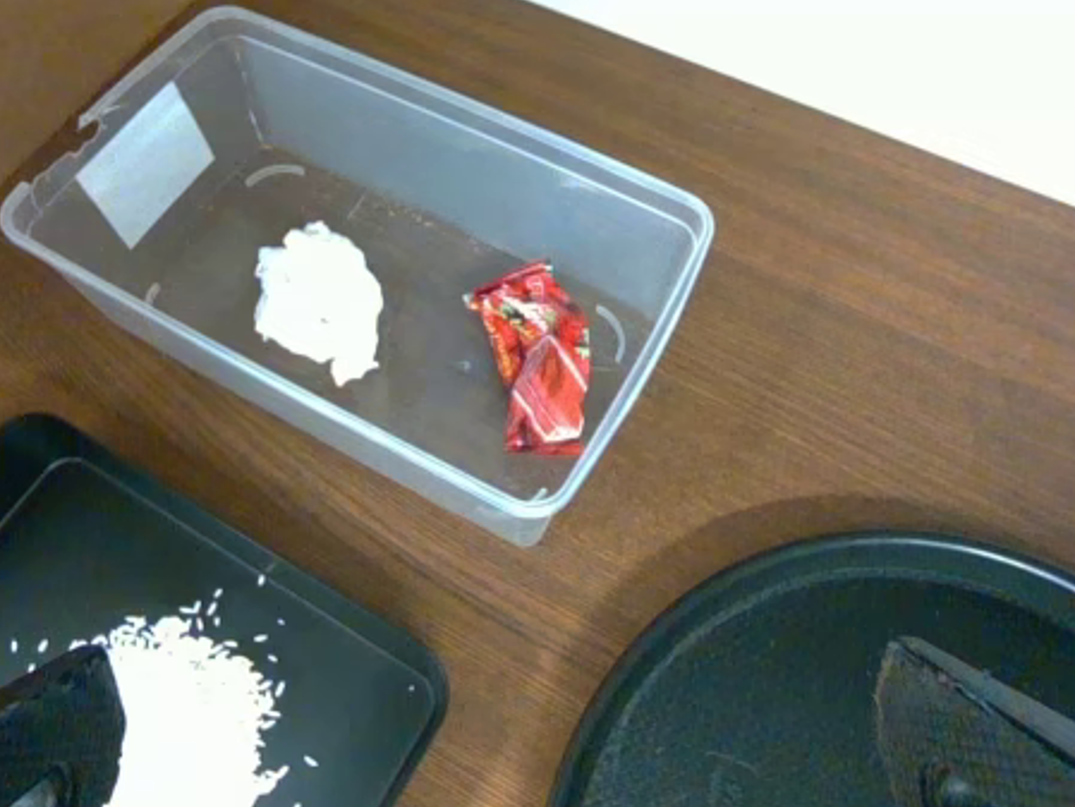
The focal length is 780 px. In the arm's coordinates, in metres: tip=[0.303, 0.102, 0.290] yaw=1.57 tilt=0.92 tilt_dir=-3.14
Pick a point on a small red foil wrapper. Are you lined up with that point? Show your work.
Small red foil wrapper: at (532, 314)
Where the gripper would land, going straight down: (504, 764)
Gap right in the image ≈ 0.013 m
Gap up in the image ≈ 0.224 m
Image right, in the arm's axes = (cos(yaw), sin(yaw)) = (cos(1.57), sin(1.57)) = (0.001, 1.000)
Image up, in the arm's axes = (-sin(yaw), cos(yaw)) = (-1.000, 0.001)
Move = gap right * image right + gap up * image up = 0.013 * (0.001, 1.000) + 0.224 * (-1.000, 0.001) = (-0.224, 0.013) m
New position = tip + move = (0.303, 0.102) + (-0.224, 0.013) = (0.079, 0.115) m
Distance to move = sqrt((-0.224)^2 + 0.013^2) = 0.224 m
Lined up (within 0.02 m)? 0.224 >= 0.02, so no
